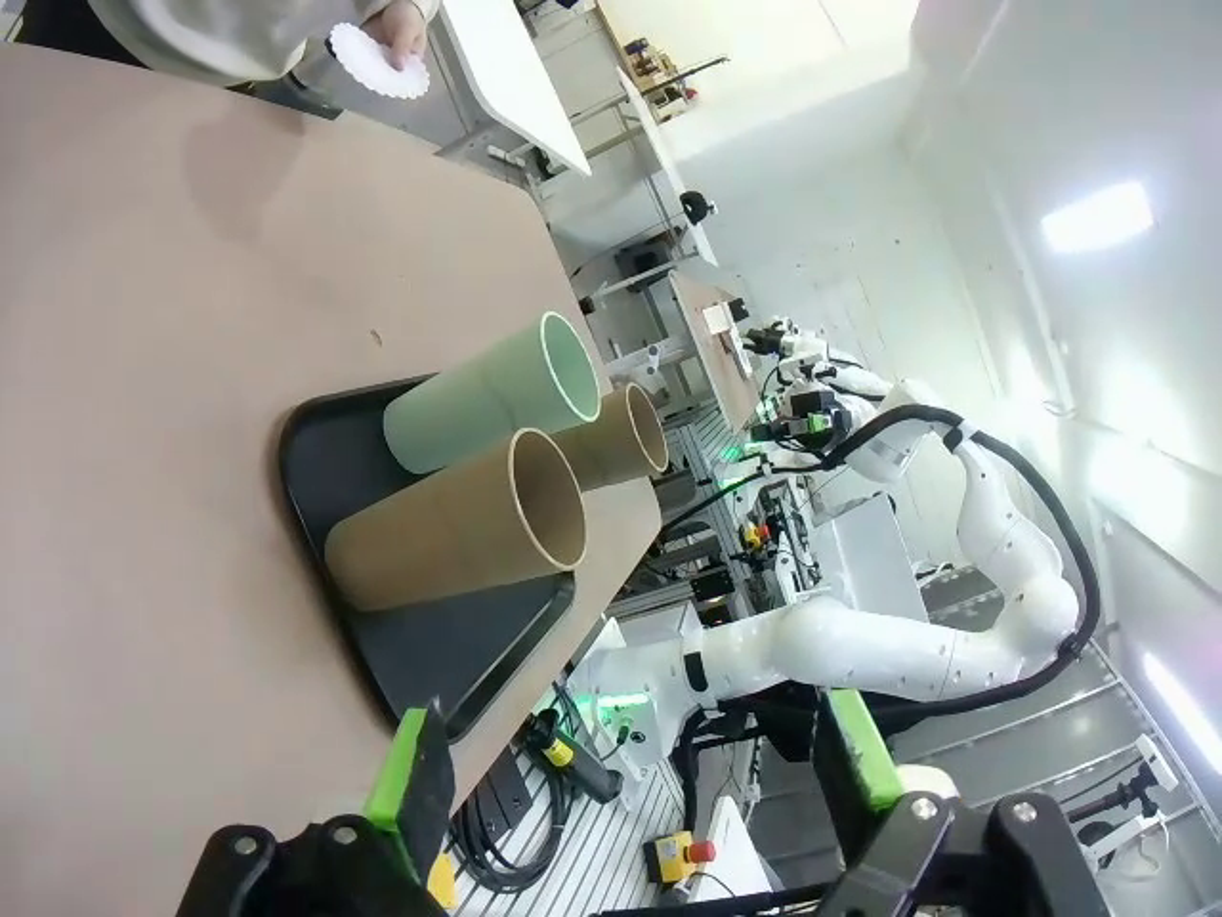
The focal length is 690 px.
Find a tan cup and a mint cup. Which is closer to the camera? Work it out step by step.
Tan cup: at (493, 520), depth ≈ 36.5 cm
Mint cup: at (531, 381), depth ≈ 46.5 cm
Compare the depths: 36.5 < 46.5
Closer to the camera: tan cup
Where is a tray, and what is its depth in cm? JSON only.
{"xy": [455, 648], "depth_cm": 52.0}
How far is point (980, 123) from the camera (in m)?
3.234
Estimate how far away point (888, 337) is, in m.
5.271
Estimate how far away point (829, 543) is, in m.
2.579
